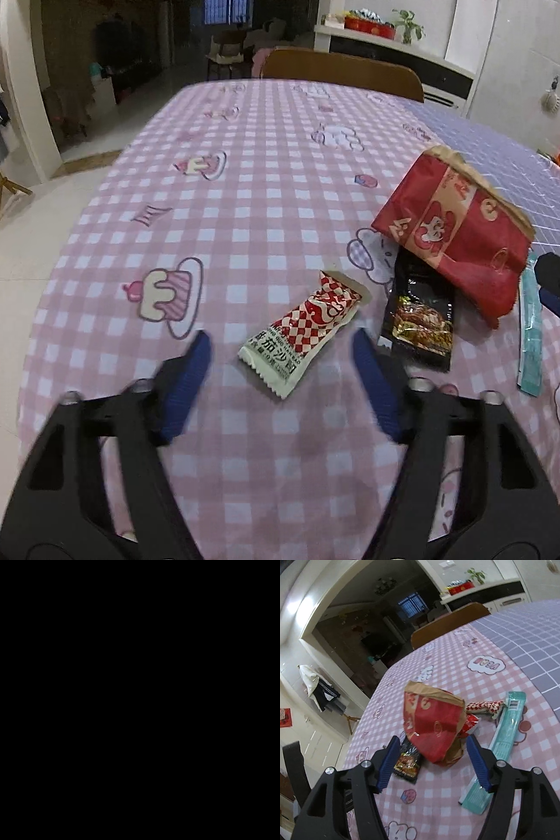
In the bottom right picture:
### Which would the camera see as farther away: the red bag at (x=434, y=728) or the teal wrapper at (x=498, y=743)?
The red bag.

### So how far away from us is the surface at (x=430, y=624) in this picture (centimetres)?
61.4 cm.

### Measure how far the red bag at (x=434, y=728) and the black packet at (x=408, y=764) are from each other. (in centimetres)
6.9 cm.

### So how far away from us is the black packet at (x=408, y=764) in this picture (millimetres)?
174 mm.

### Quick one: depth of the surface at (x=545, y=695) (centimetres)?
11.7 cm.

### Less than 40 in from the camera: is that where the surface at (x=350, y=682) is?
No.

